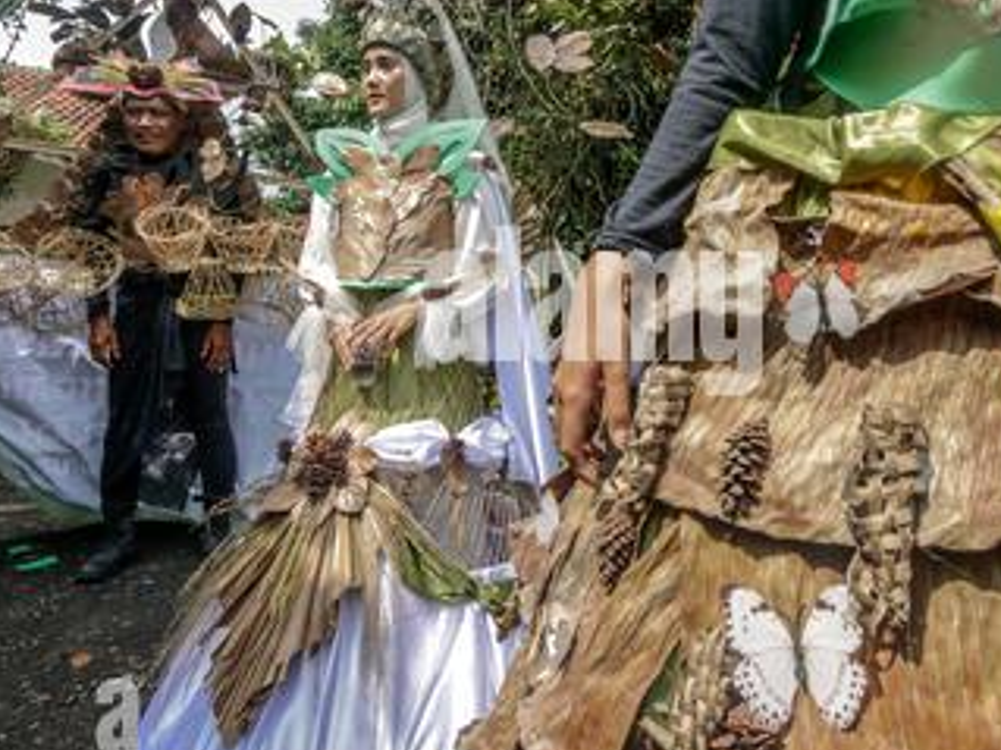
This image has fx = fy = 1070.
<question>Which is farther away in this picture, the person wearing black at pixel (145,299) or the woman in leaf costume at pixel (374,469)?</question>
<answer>person wearing black</answer>
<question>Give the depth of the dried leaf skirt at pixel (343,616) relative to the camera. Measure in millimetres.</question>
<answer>2116</answer>
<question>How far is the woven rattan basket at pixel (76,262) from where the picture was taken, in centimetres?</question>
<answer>333.3</answer>
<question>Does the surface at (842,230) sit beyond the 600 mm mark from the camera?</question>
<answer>yes</answer>
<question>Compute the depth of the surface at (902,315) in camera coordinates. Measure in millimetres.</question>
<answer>1052</answer>
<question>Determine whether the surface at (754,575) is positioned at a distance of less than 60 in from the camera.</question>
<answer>yes</answer>
